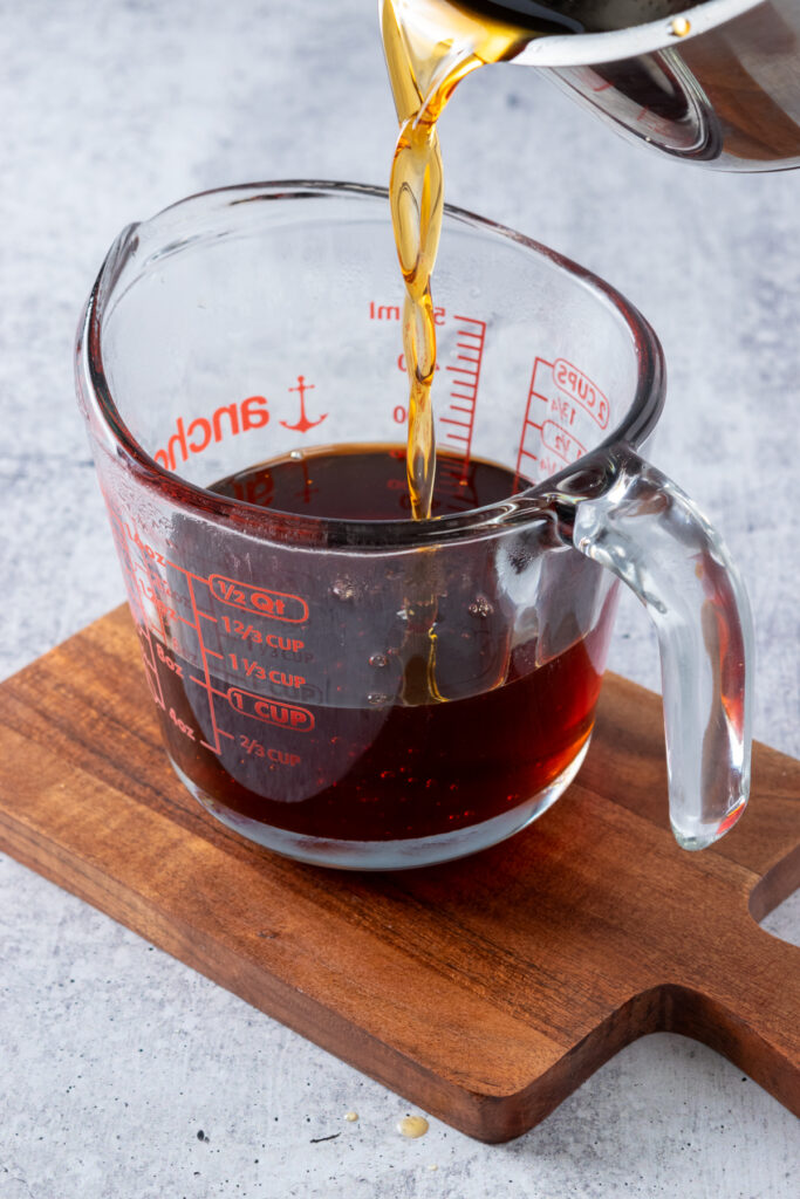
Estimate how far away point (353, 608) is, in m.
0.682
